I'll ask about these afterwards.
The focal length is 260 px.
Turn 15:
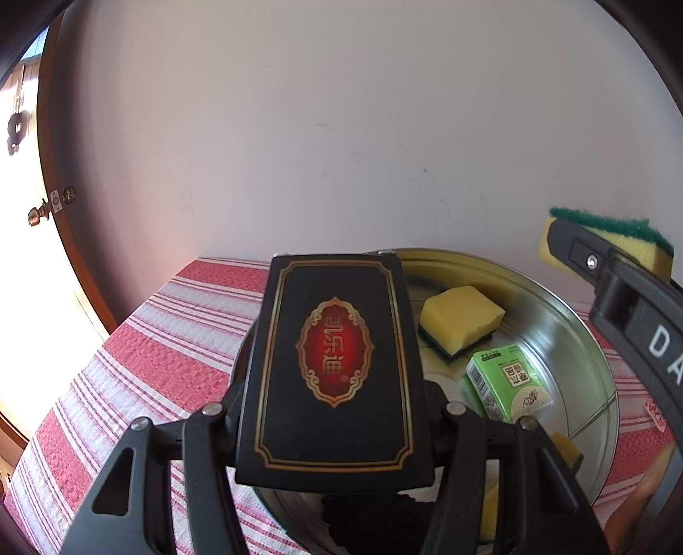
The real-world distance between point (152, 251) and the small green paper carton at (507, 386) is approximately 71.6cm.
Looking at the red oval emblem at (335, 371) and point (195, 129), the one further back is point (195, 129).
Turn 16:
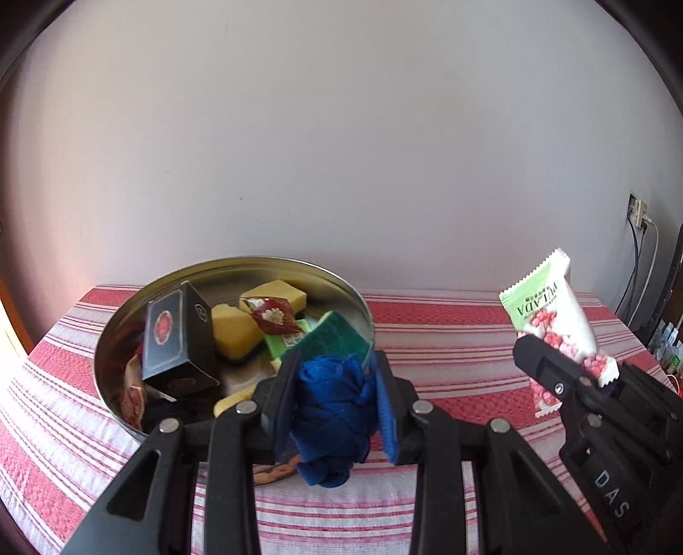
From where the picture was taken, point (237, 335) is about 23.8cm away.
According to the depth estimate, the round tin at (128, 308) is 22.7cm from the camera.
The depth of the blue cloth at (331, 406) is 9.4cm.
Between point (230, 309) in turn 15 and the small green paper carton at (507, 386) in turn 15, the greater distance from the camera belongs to point (230, 309) in turn 15.
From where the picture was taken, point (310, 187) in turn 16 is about 36.8cm away.
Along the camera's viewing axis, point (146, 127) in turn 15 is 35.0cm out.
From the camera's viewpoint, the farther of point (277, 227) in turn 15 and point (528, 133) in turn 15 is point (277, 227) in turn 15.
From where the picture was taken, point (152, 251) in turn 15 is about 53.6cm away.
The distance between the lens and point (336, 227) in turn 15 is 38.6cm.
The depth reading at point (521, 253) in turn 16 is 41.6cm.
